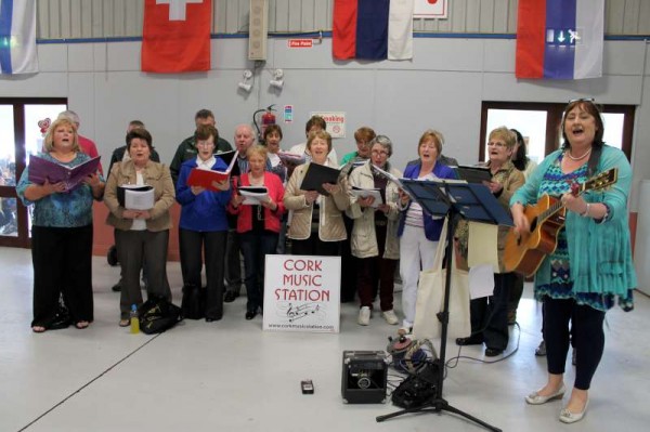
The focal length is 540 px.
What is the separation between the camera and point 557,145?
6.23 meters

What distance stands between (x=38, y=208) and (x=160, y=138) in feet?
9.52

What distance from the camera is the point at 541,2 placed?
5.93 m

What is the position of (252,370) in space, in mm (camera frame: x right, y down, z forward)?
(-466, 1001, 3469)

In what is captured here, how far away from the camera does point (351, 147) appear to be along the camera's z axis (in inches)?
251

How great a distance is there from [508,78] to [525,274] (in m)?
3.80

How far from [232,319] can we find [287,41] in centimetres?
348

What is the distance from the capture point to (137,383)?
324 cm

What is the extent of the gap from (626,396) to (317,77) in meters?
4.54

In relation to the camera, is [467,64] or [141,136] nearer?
[141,136]

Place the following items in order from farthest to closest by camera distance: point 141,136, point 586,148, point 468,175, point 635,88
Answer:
point 635,88
point 141,136
point 468,175
point 586,148

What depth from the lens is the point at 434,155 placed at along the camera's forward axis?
3857 millimetres

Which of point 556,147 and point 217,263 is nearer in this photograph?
point 217,263

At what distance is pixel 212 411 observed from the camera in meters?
2.90

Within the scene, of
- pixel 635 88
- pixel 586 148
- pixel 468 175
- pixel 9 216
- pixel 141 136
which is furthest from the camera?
pixel 9 216

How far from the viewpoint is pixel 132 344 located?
12.7 feet

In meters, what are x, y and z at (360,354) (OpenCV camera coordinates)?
(0.20, 0.80, 3.08)

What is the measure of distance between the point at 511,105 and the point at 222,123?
11.3 ft

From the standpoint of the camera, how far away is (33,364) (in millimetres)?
3492

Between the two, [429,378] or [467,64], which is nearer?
[429,378]

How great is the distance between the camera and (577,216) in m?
2.70

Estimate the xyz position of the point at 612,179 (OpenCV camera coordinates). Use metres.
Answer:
(1.27, -0.16, 2.37)

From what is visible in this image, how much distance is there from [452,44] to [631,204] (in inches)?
109
